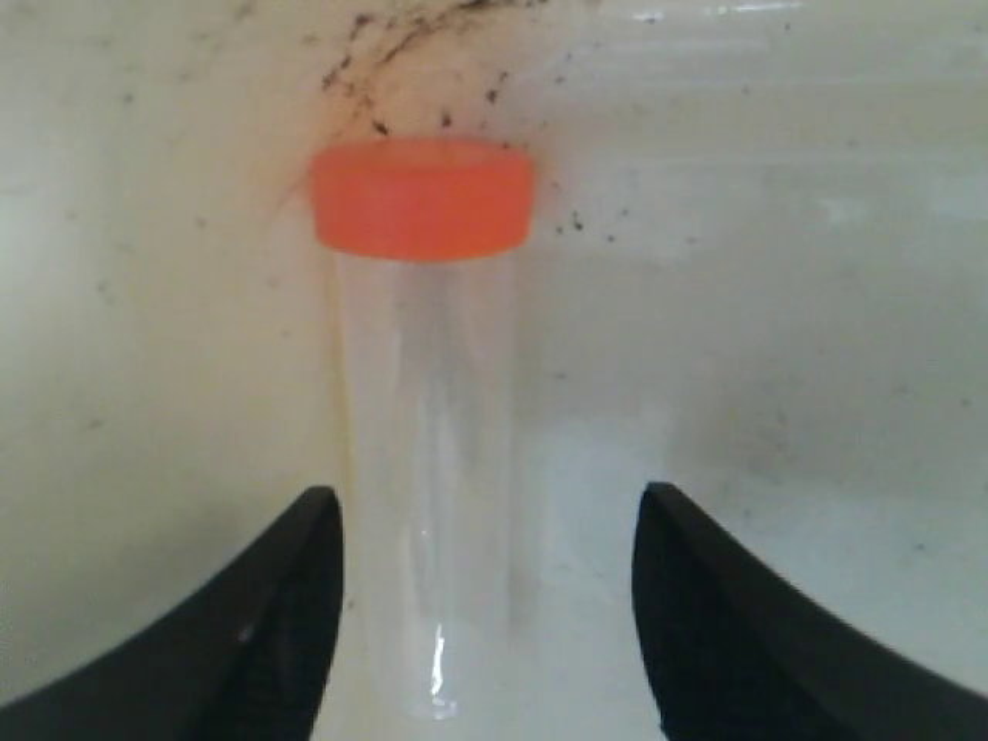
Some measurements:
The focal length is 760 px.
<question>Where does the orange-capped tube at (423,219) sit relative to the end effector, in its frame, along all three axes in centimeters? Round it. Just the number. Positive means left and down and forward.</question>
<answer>(+1, -5, -1)</answer>
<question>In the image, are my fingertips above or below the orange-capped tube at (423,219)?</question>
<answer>below</answer>
